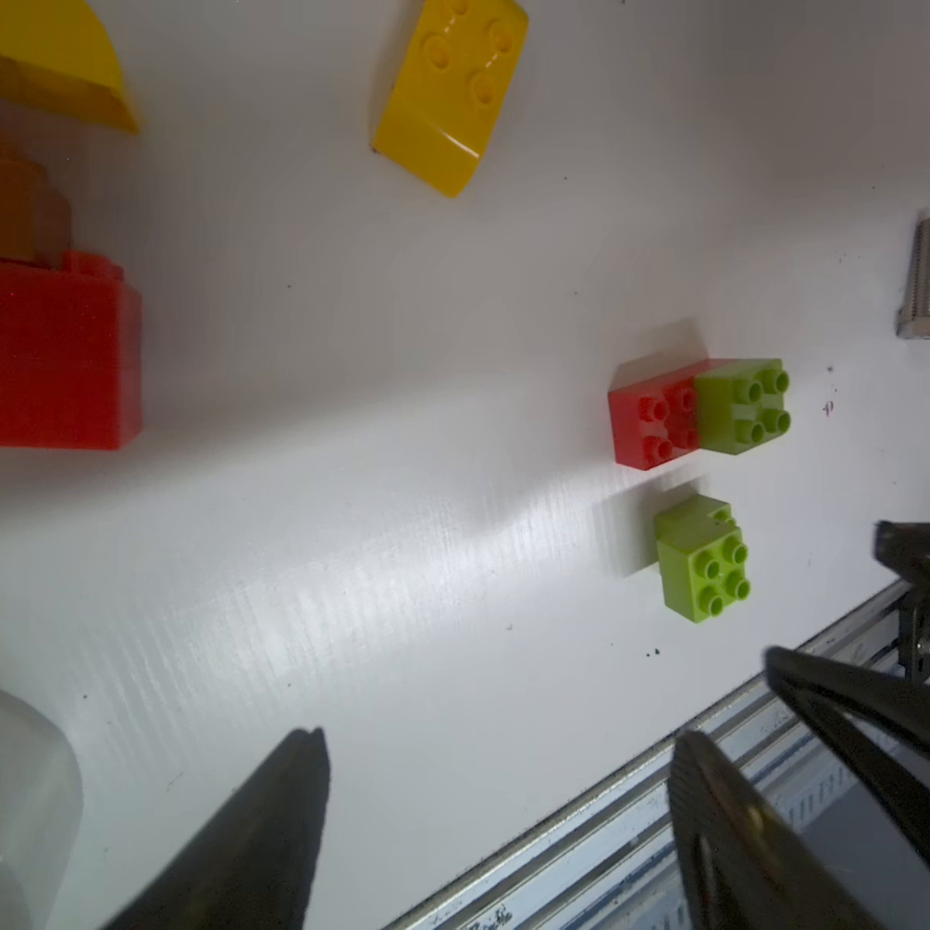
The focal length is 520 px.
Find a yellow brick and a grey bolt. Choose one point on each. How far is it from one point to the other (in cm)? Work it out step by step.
Yellow brick: pixel (449, 87), depth ≈ 15.8 cm
Grey bolt: pixel (925, 277), depth ≈ 30.1 cm
Difference in the image plane ≈ 26.3 cm
Depth difference = 30.1 − 15.8 = 14.3 cm
Distance = √(difference in the image plane² + depth difference²) = √(26.3² + 14.3²) = 29.9 cm
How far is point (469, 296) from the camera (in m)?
0.19
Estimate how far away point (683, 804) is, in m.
0.09
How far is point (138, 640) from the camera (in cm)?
16.2
